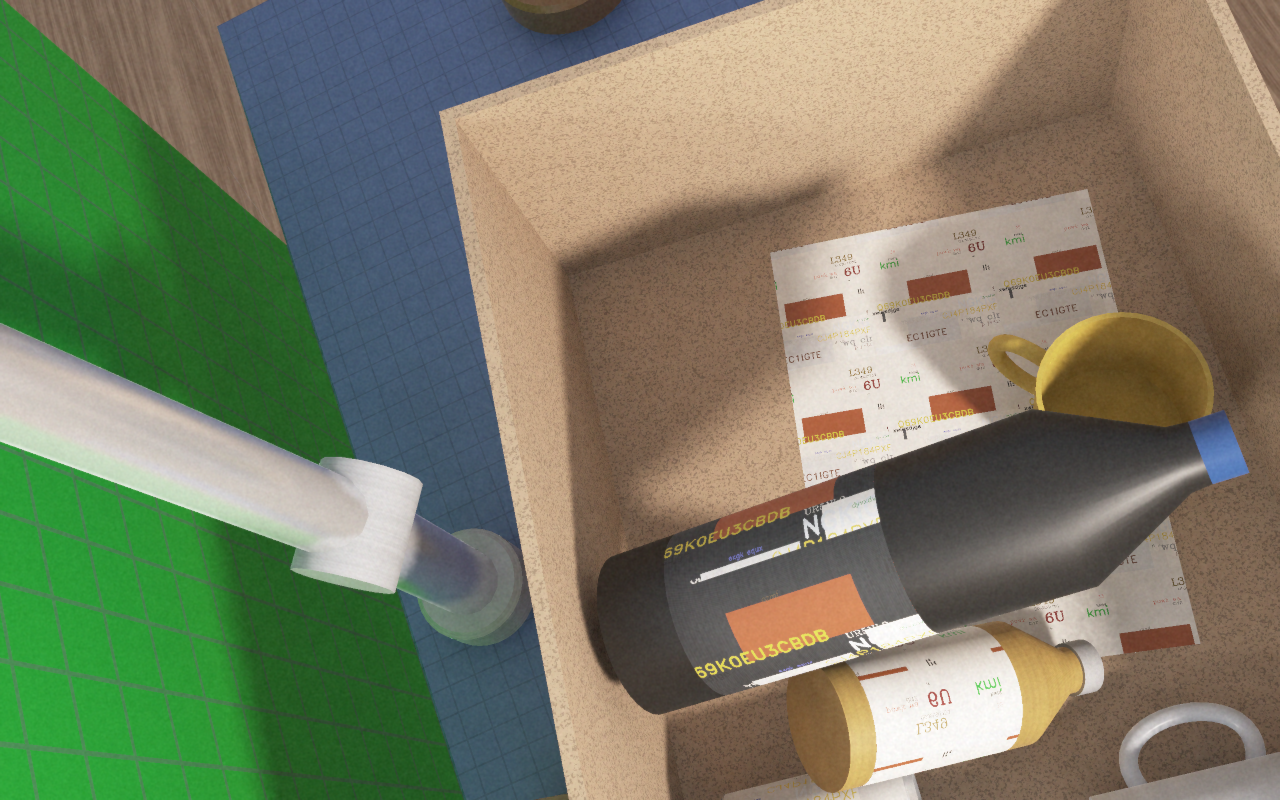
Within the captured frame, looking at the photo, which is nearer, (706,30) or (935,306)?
(706,30)

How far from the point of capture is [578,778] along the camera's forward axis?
59.2 cm

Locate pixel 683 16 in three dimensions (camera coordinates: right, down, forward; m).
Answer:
(0.032, -0.286, 0.973)

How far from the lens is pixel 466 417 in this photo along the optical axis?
91.1cm

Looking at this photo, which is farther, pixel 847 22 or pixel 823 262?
pixel 823 262

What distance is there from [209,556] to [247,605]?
4.8 centimetres

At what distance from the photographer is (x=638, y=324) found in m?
0.90

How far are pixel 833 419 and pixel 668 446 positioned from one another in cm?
11.0

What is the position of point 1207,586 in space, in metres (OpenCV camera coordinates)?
(0.329, 0.108, 0.757)

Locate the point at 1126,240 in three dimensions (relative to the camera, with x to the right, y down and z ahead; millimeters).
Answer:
(311, -102, 834)

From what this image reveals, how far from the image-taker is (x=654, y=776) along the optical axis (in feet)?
2.40

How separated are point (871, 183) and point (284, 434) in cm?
56.4

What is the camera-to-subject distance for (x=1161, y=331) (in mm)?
726

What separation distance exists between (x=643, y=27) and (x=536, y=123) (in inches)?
10.66

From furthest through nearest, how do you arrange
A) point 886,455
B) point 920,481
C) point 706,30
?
1. point 886,455
2. point 706,30
3. point 920,481

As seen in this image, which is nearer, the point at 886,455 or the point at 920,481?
the point at 920,481

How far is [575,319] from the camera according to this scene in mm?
901

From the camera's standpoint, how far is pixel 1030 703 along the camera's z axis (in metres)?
0.69

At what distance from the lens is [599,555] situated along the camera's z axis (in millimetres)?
759

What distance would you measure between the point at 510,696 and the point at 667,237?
12.83 inches

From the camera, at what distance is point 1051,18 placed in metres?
0.76

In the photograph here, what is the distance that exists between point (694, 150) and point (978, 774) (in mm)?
408

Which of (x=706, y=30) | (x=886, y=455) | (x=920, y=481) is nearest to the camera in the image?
(x=920, y=481)
